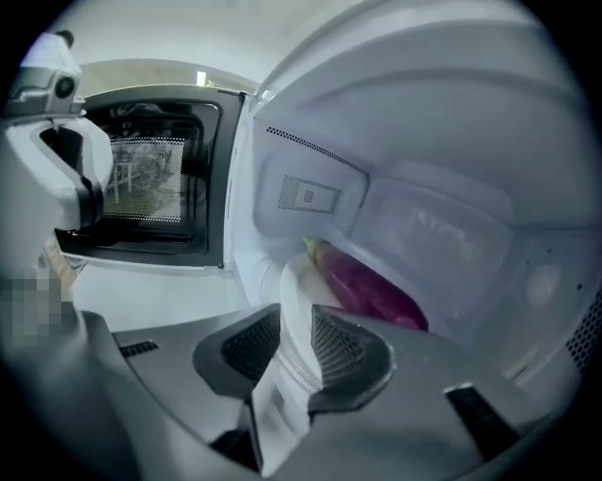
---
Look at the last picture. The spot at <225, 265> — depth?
Maybe 0.206 meters.
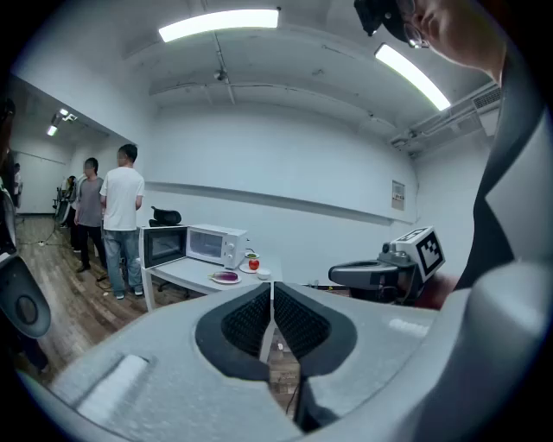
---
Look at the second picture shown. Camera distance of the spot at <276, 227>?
Approximately 2.033 meters.
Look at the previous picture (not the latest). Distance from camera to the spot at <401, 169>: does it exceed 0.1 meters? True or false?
True
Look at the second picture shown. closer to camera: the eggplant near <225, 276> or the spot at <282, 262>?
The nearer one is the eggplant near <225, 276>.
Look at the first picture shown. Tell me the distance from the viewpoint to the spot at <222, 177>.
The camera is 0.151 meters from the spot at <222, 177>.
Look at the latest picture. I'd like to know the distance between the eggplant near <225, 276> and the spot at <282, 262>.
They're about 1.428 meters apart.
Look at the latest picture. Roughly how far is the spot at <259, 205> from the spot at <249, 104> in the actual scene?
Around 1.873 meters.
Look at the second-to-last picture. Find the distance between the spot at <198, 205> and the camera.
It's roughly 0.158 meters from the lens.
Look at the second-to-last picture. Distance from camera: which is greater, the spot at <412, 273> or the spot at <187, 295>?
The spot at <412, 273> is farther.
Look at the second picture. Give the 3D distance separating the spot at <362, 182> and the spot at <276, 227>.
Just about 1.699 meters.
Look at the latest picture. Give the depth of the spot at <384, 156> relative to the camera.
Somewhere near 2.029 meters.
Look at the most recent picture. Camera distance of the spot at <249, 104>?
1.897 meters.
